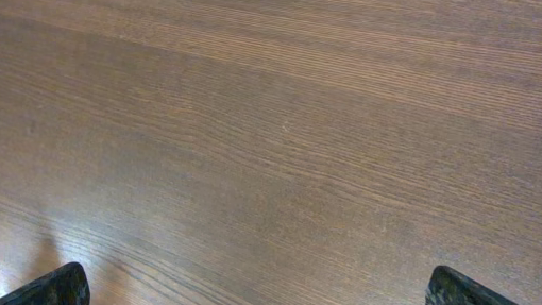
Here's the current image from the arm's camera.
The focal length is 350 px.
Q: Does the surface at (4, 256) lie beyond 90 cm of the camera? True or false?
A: false
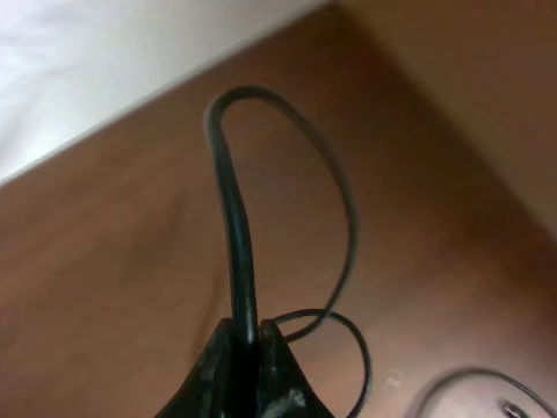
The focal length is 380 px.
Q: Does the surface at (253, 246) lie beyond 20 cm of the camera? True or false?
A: true
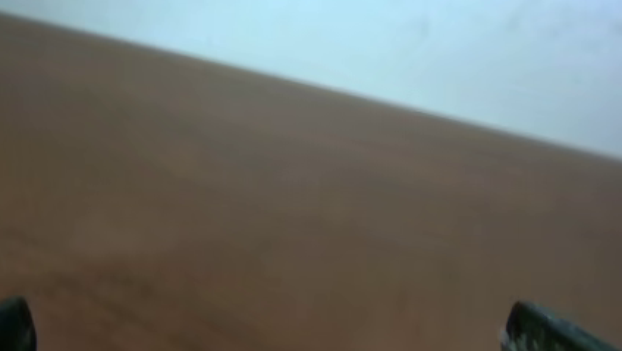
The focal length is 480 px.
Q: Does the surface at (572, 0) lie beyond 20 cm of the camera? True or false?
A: true
